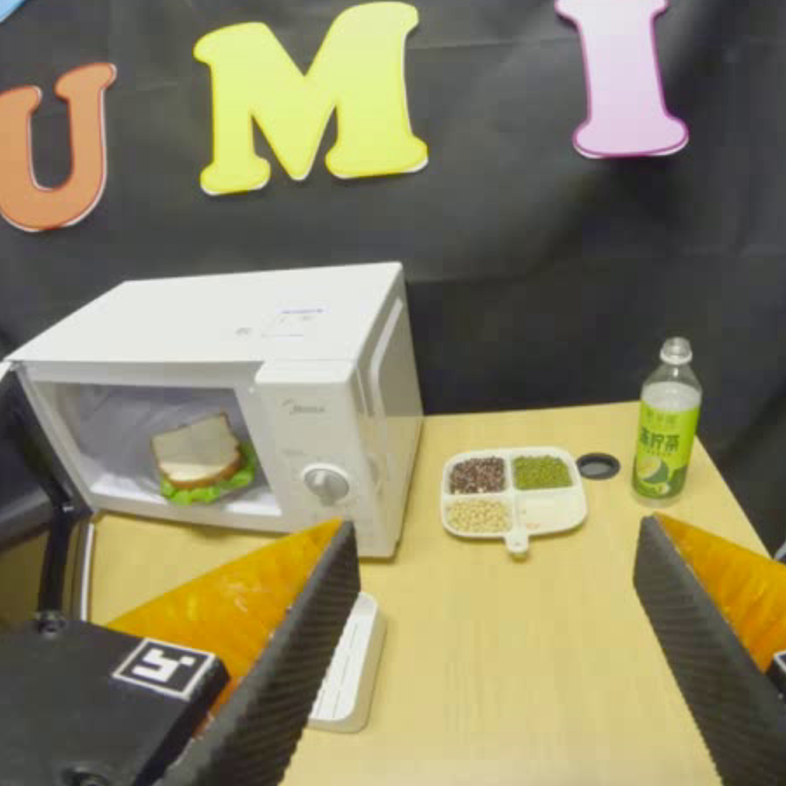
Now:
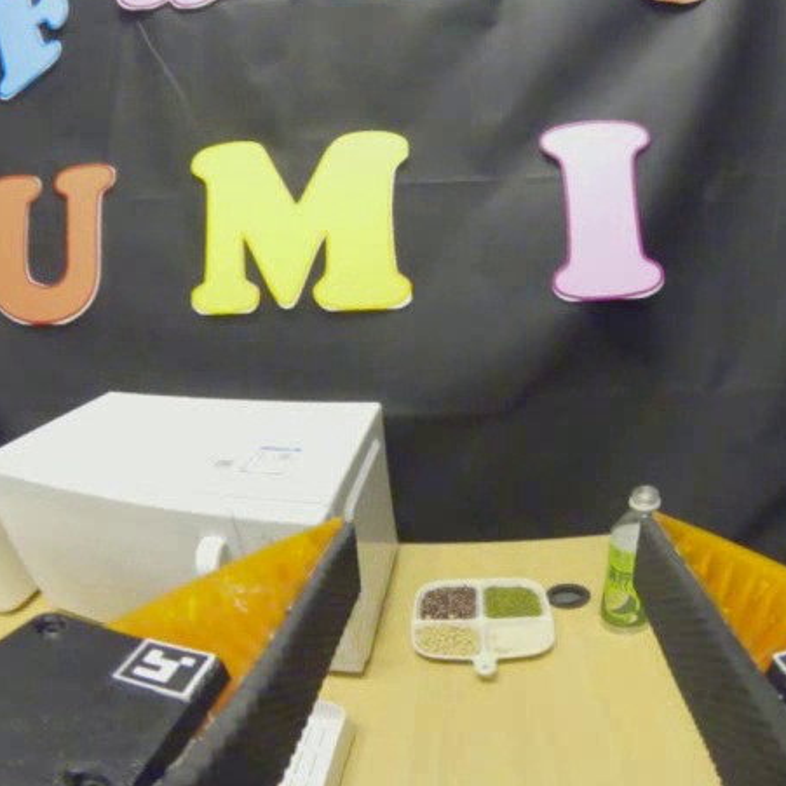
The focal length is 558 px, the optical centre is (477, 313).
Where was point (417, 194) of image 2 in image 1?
[429, 58]
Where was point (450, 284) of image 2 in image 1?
[467, 144]
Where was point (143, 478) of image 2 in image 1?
[162, 351]
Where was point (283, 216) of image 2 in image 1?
[291, 89]
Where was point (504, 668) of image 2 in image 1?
[536, 545]
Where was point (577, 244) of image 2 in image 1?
[598, 102]
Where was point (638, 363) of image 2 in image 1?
[662, 225]
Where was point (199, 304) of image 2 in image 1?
[209, 184]
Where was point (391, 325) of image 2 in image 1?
[408, 188]
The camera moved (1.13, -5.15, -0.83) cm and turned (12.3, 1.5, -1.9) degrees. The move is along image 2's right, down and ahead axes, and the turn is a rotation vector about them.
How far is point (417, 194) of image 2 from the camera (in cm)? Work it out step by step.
Match in image 1: (429, 58)
Lens distortion: too large to triangulate
Estimated depth ≈ 81.4 cm
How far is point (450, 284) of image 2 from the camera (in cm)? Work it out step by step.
Match in image 1: (467, 144)
Lens distortion: too large to triangulate
Estimated depth ≈ 83.2 cm
